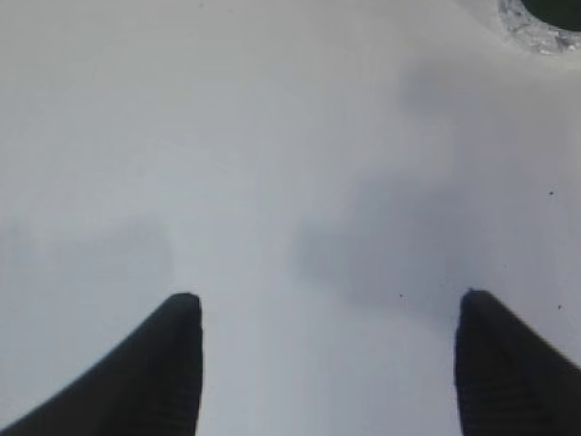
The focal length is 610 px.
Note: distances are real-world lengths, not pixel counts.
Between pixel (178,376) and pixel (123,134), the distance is 22.4 centimeters.
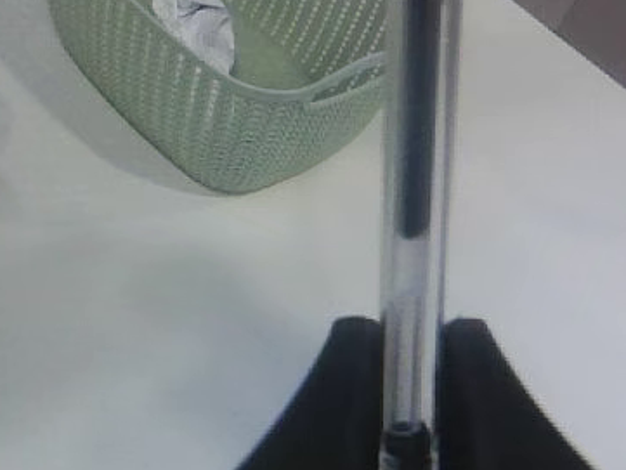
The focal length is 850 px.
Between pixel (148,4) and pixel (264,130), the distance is 14.3 centimeters.
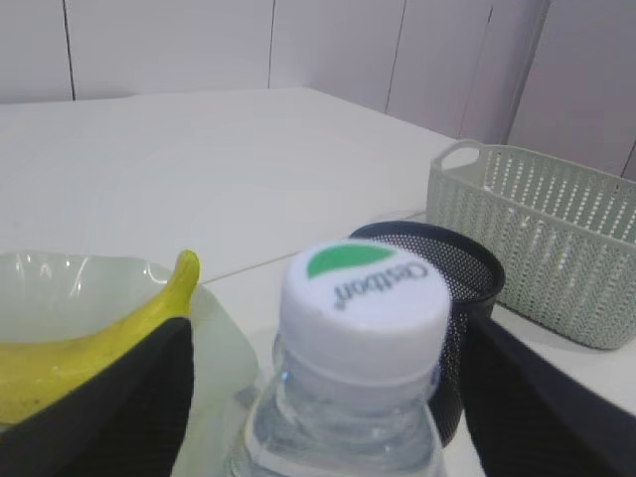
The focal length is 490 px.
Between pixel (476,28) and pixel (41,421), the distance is 163.4 centimeters.
